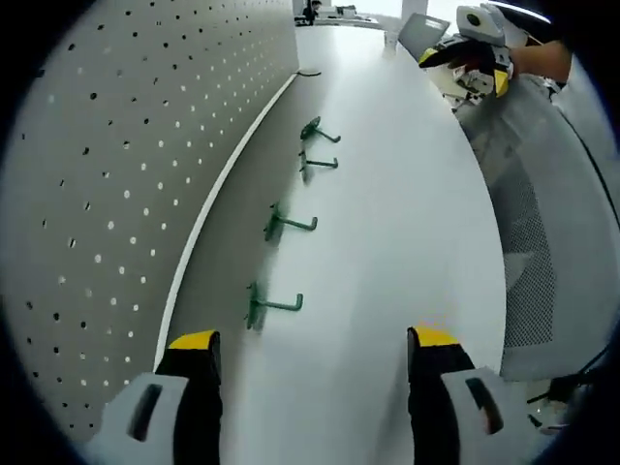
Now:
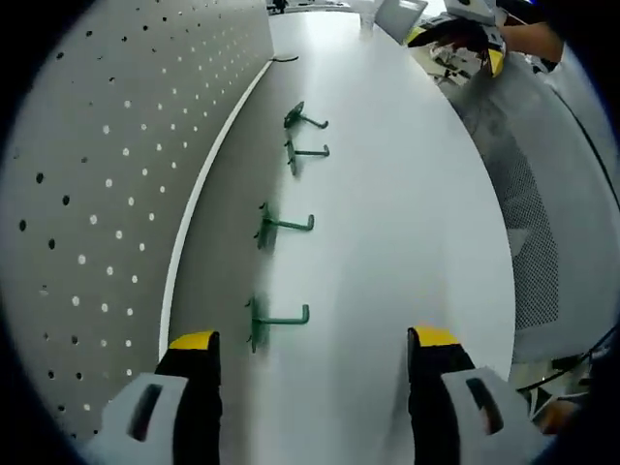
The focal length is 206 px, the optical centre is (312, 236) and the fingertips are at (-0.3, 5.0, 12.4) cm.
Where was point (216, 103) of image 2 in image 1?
[241, 111]
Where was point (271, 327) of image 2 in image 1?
[268, 309]
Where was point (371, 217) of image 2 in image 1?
[370, 223]
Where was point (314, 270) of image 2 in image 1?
[312, 265]
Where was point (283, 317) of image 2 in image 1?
[279, 302]
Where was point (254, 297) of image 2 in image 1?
[255, 282]
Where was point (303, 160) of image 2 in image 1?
[314, 169]
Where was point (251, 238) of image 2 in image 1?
[260, 231]
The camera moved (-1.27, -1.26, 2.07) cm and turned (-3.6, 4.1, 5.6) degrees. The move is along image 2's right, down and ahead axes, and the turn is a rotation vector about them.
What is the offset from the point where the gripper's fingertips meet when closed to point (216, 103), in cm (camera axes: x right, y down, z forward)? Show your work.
Match in image 1: (241, 111)
Lens distortion: too large to triangulate
Depth by eye ≈ 18.9 cm
Right of the camera ≈ -11.7 cm
Down from the camera ≈ -16.2 cm
From the fingertips = (right, down, depth) - fingertips = (-11.7, -16.2, 18.9) - (-0.3, 5.0, 12.4) = (-11.4, -21.2, 6.5) cm
Would closing now pinch that exact spot? no
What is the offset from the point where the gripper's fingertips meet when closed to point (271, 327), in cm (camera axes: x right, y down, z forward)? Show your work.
Match in image 1: (268, 309)
Lens distortion: small
Corrected for the turn = (268, 309) rotated by (3.6, -4.1, -5.6) degrees = (260, 300)
Shift in y = 300 - 327 = -27 px
Pixels from centre = 300 - 236 = 64 px
Depth = (focal length · move down - pixels from centre · move ahead) / shift = (206 · (-1.26) - 64 · 2.07) / (-27) = (-259.56 - 132.48) / (-27) = -392.04 / (-27) = 14.5 cm
Right of the camera ≈ -3.2 cm
Down from the camera ≈ 6.9 cm
From the fingertips = (right, down, depth) - fingertips = (-3.2, 6.9, 14.5) - (-0.3, 5.0, 12.4) = (-2.9, 1.9, 2.1) cm
Would closing now pinch that exact spot? no
